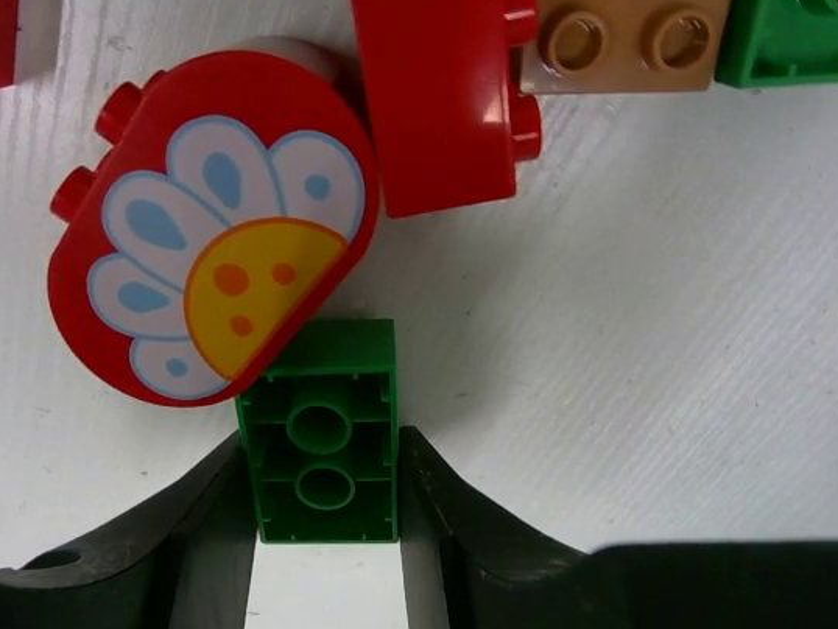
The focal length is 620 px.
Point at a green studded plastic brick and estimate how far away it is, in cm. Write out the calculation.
Position in the image: (318, 418)
Edges: (316, 321), (316, 541)
Span in the image = 541 - 321 = 220 px
True span ~ 5.0 cm
Distance from the camera = focal length * true span / span in the image = 620 * 5.0 / 220 = 14.1 cm
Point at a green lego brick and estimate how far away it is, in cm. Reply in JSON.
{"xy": [785, 30], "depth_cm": 9.3}
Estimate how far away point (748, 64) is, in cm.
9.3
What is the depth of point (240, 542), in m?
0.118
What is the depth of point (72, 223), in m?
0.093
